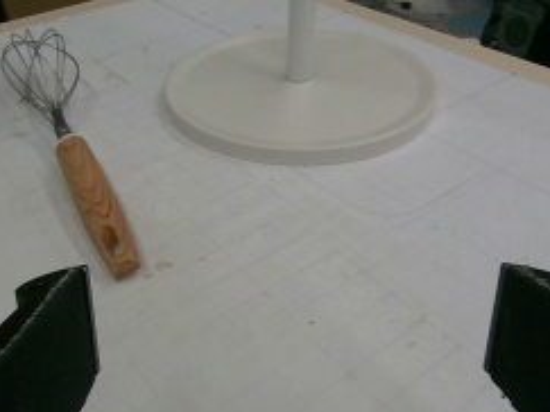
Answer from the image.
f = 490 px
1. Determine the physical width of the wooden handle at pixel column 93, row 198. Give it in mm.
roughly 22 millimeters
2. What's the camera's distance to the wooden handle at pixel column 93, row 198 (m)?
roughly 0.273 meters
